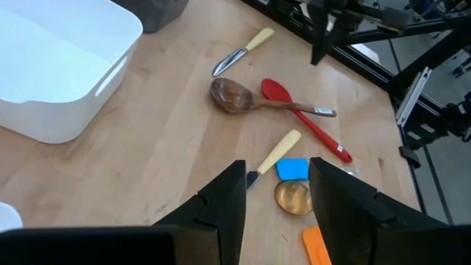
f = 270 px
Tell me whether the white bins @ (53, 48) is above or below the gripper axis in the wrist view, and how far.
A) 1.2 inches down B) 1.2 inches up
B)
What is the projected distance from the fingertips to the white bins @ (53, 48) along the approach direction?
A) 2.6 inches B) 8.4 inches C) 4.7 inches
B)
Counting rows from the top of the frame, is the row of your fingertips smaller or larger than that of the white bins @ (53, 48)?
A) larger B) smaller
A)
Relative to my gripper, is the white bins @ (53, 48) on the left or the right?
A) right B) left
B)
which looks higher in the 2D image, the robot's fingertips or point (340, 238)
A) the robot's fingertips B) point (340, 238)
A)
